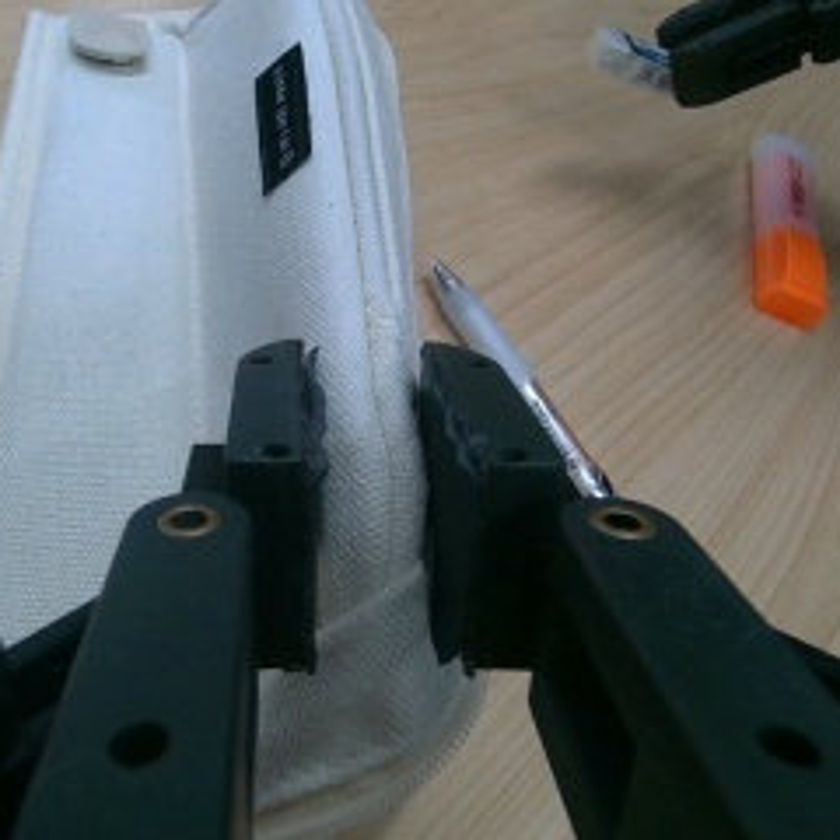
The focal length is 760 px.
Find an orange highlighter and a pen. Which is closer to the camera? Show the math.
Orange highlighter: pixel (792, 295), depth: about 27.9 cm
Pen: pixel (460, 306), depth: about 23.6 cm
Depths: 23.6 < 27.9
Closer to the camera: pen
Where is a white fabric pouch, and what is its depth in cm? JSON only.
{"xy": [197, 236], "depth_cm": 21.0}
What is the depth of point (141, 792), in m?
0.047
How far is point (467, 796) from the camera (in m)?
0.160
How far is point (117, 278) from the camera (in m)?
0.203
